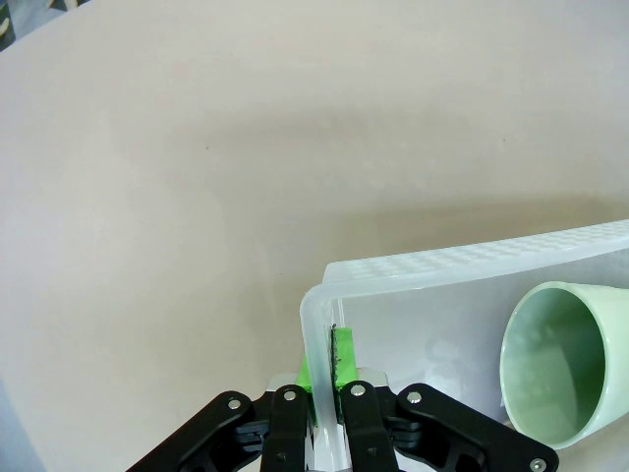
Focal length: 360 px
Operator: How far from the camera would you say point (320, 266) is in centimetres?
Robot: In this image, the depth of point (320, 266) is roughly 21.0 centimeters.
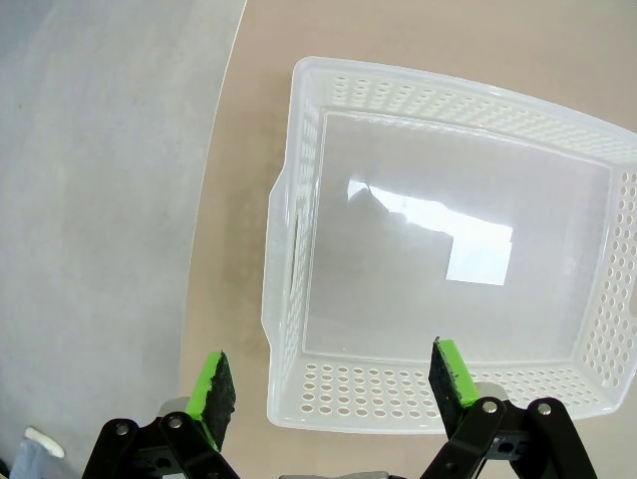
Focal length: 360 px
Operator: How far from the camera would you say point (124, 343) is in centimetres?
Robot: In this image, the depth of point (124, 343) is roughly 122.4 centimeters.
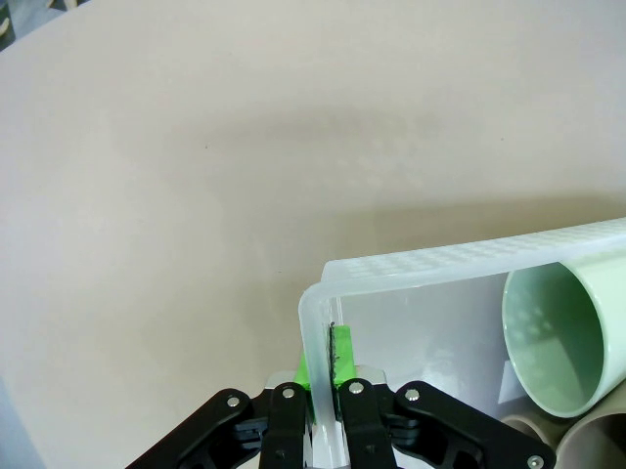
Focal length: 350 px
Operator: How far from the camera would you say point (287, 105) is in centimetres?
Robot: In this image, the depth of point (287, 105) is roughly 19.6 centimeters.
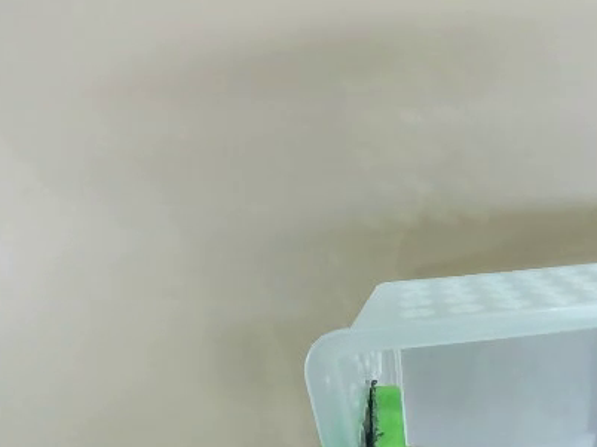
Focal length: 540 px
Operator: How far from the camera would you say point (219, 76) is in centimetres?
Robot: In this image, the depth of point (219, 76) is roughly 17.9 centimeters.
